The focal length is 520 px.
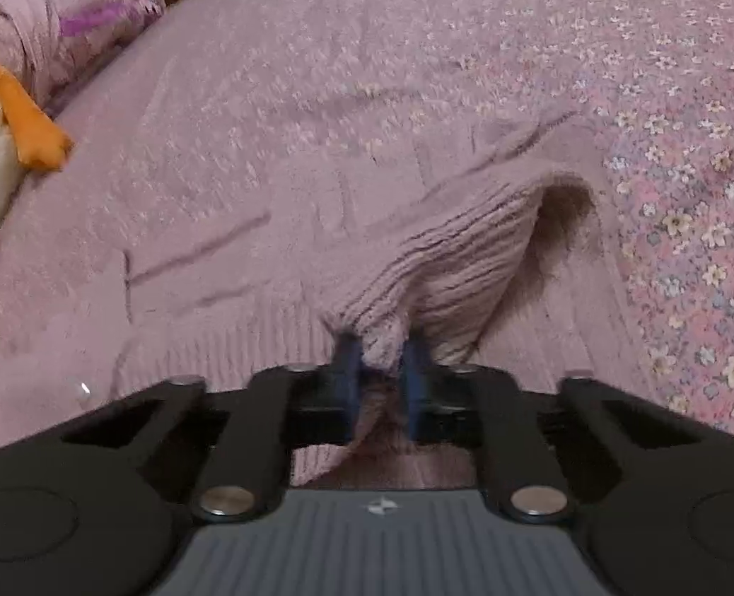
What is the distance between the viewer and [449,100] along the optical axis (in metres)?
0.300

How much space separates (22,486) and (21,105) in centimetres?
94.5

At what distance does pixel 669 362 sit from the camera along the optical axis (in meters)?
0.152

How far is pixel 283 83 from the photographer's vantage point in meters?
0.446

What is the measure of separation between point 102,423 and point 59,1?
148.4 centimetres

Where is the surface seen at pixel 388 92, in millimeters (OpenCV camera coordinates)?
(14, -141, 343)

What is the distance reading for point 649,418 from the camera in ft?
0.249

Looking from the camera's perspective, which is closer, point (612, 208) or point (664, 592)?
point (664, 592)

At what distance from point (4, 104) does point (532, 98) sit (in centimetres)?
89.7

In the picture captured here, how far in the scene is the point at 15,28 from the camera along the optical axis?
2.963ft

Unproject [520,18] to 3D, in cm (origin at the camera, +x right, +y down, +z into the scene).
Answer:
(10.9, -19.5, 32.3)

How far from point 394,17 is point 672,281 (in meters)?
0.368

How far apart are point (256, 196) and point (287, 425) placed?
27.5cm

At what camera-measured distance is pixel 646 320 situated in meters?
0.164

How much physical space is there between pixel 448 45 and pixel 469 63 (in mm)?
41

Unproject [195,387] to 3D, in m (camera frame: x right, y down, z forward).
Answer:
(-0.031, 0.017, 0.092)

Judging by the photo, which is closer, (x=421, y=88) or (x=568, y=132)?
(x=568, y=132)

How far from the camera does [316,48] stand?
0.465m

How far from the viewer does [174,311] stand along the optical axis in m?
0.291

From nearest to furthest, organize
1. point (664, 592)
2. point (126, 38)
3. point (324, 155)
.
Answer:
point (664, 592) < point (324, 155) < point (126, 38)

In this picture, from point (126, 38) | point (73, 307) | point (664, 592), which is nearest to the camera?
point (664, 592)

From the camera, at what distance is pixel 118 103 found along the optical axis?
75.8cm
